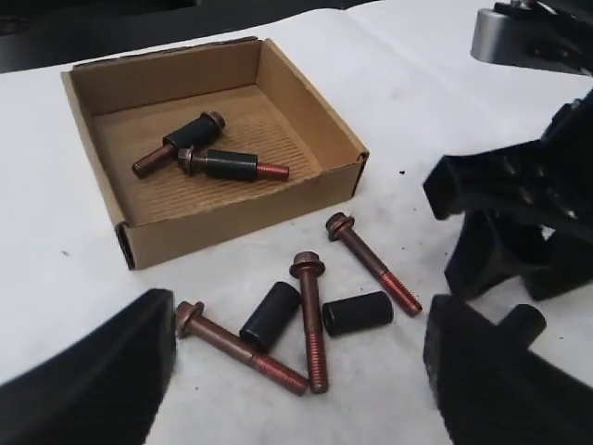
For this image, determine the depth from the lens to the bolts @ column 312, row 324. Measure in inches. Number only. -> 9.2
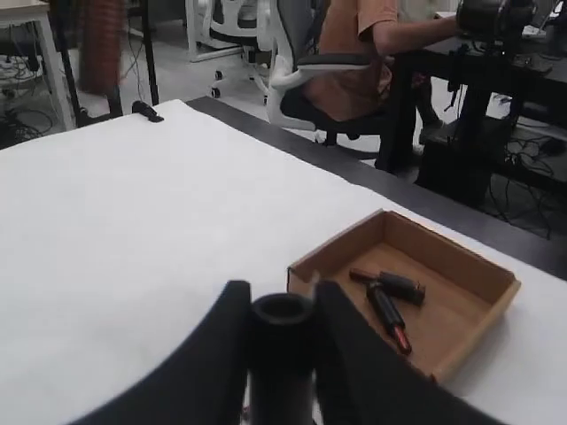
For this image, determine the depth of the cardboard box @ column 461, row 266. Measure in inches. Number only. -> 17.4
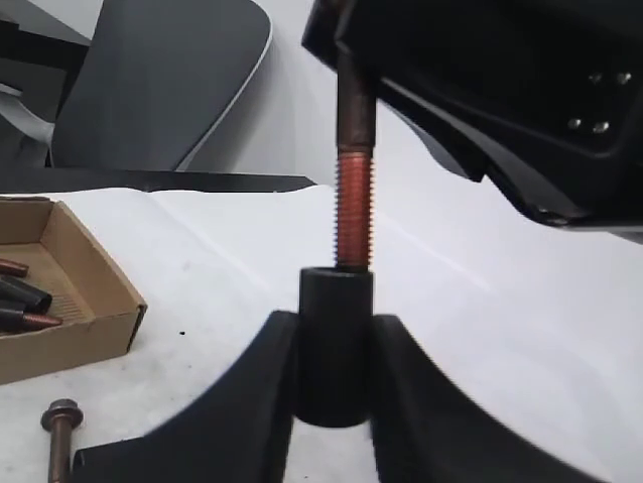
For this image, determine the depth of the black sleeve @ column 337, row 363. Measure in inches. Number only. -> 4.2
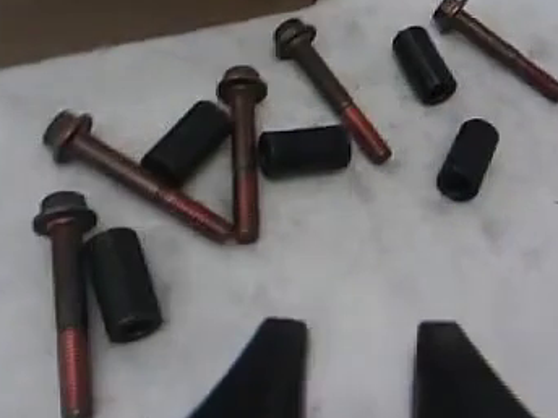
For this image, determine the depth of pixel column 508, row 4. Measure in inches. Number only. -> 15.8
